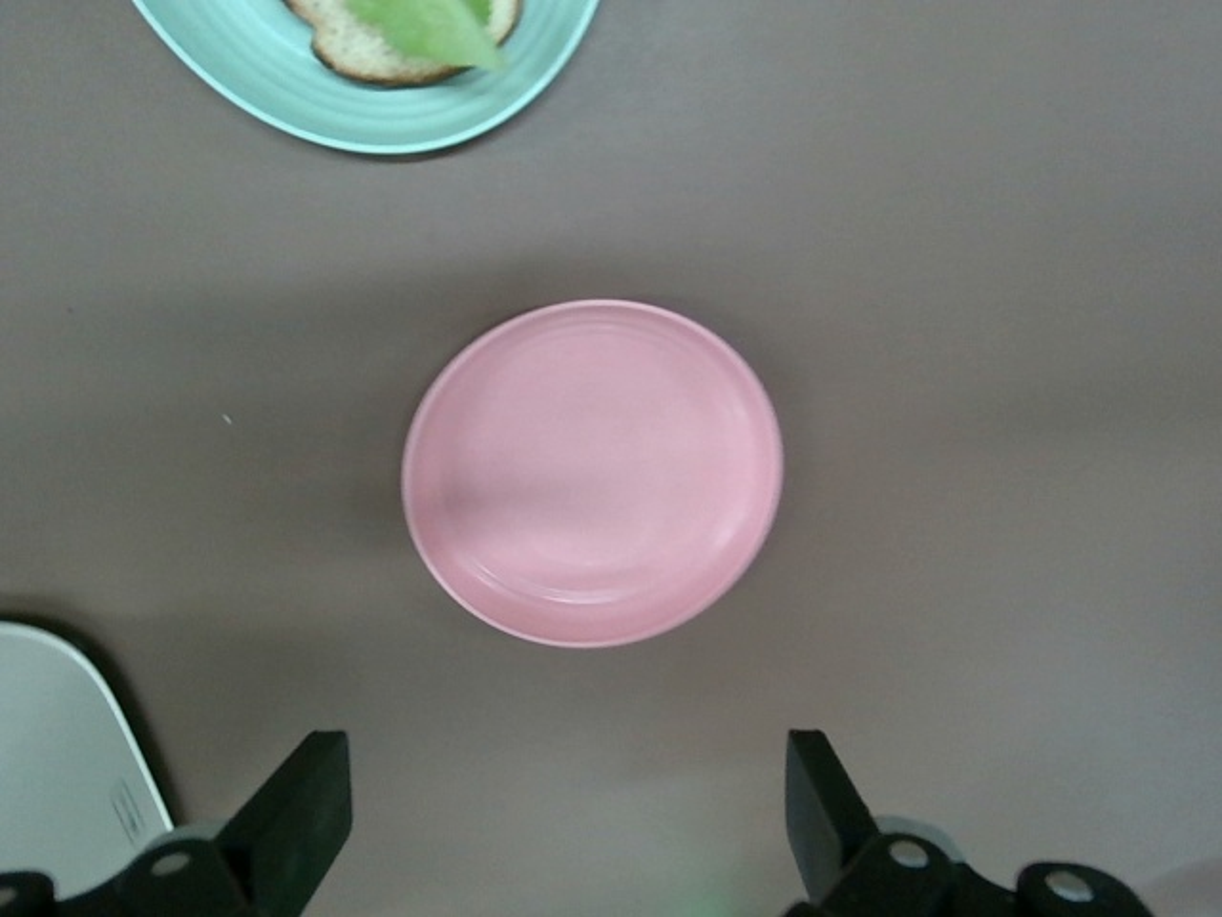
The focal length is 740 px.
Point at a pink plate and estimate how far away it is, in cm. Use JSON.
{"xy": [592, 459], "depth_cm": 40.6}
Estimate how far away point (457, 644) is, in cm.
44.0
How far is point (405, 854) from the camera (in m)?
0.49
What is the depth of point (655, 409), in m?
0.40
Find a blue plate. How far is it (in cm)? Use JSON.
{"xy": [249, 46], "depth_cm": 30.1}
